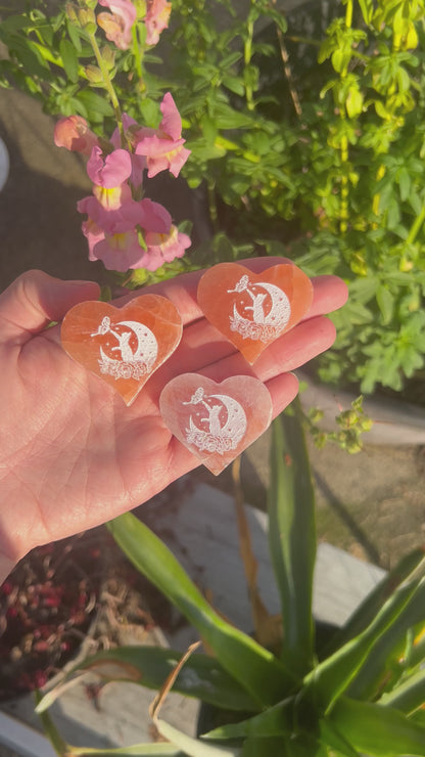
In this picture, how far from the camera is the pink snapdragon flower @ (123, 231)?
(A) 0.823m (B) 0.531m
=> (B) 0.531m
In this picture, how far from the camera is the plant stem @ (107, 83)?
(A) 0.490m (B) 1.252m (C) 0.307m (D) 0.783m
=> (A) 0.490m
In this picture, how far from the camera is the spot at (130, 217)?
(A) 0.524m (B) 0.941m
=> (A) 0.524m
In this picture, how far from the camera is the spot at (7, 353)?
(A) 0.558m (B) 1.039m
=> (A) 0.558m
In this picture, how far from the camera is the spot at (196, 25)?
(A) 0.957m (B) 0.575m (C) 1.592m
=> (B) 0.575m
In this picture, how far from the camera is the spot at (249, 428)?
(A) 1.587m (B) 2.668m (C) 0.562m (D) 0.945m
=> (C) 0.562m
